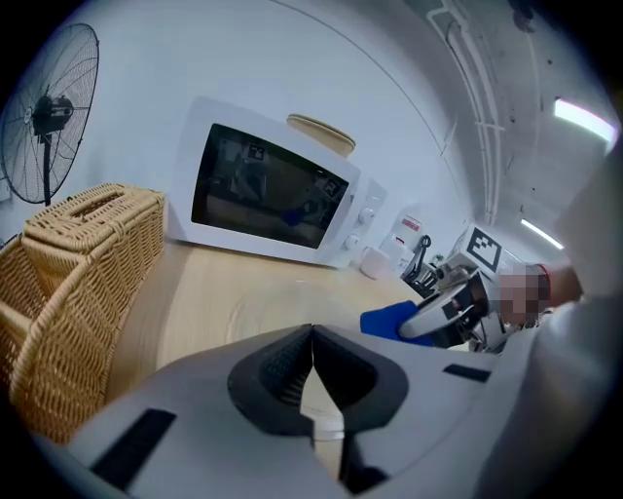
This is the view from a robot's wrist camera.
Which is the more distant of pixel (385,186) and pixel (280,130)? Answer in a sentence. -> Between pixel (385,186) and pixel (280,130), the more distant from the lens is pixel (385,186).
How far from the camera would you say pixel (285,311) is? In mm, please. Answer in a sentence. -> From the lens, pixel (285,311) is about 216 millimeters away.
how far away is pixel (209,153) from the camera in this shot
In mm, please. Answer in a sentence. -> Relative to the camera, pixel (209,153) sits at a depth of 178 millimeters.
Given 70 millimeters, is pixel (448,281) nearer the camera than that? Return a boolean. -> false
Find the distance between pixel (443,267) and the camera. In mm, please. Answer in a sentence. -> From the viewpoint of this photo, pixel (443,267) is 186 millimeters away.
